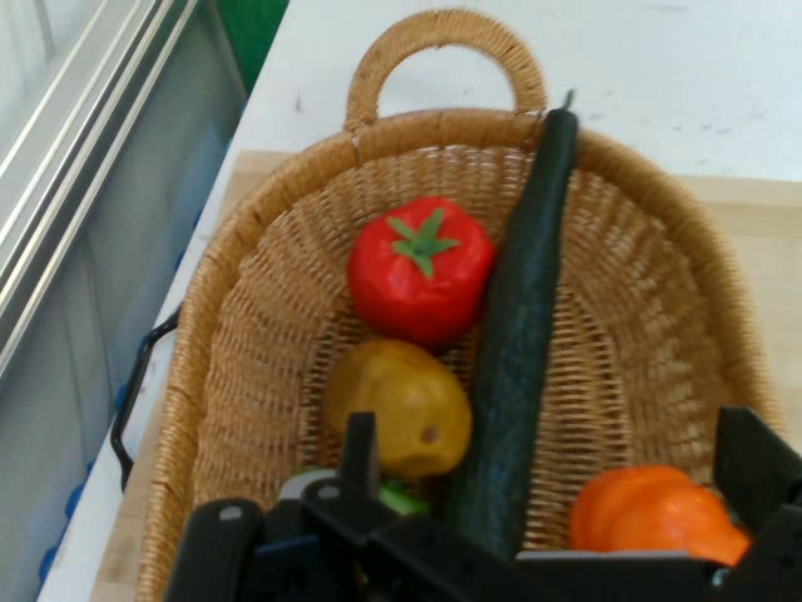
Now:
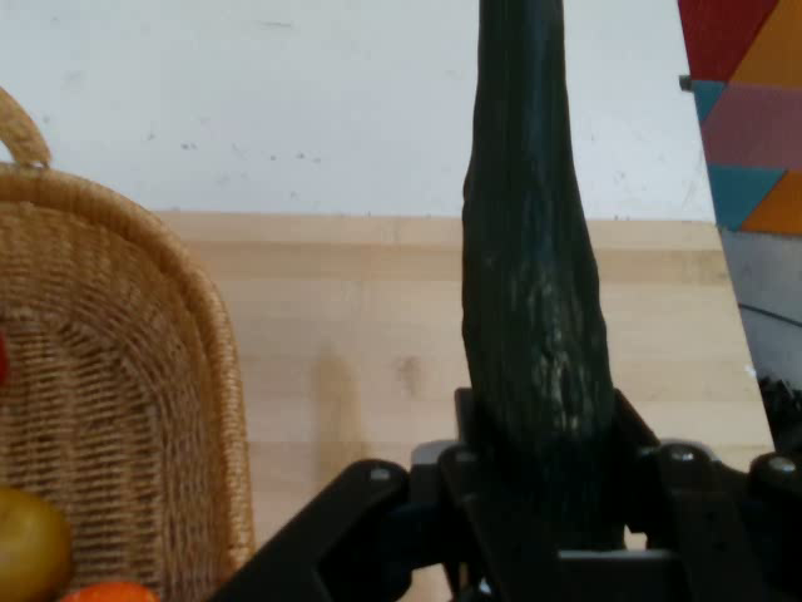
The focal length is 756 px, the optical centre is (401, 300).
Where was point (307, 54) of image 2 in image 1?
[699, 37]
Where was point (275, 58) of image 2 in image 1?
[667, 41]
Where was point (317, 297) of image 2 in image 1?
[747, 254]
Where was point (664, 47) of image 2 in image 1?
out of view
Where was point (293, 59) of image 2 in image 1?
[685, 42]
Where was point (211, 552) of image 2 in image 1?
[698, 464]
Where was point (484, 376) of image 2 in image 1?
moved
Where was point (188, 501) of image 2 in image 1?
[661, 420]
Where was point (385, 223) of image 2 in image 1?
out of view
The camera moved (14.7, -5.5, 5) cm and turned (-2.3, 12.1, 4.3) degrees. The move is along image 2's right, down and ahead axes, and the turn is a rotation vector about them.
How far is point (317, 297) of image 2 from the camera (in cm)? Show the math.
In image 1: (747, 254)
Lens distortion: small
With the camera's turn undone = (747, 254) rotated by (2.3, -12.1, -4.3) degrees = (564, 209)
Parallax in x = 564 - 317 = 247 px
Pixels from centre = 564 - 401 = 163 px
Depth = (focal length × move right - pixels from centre × move ahead) / parallax = (756 × 14.7 - 163 × 5) / 247 = (11113.2 - 815) / 247 = 10298.2 / 247 = 41.7 cm
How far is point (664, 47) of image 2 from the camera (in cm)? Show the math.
In image 1: out of view, so can't triangulate
Depth by eye ≈ 55.5 cm
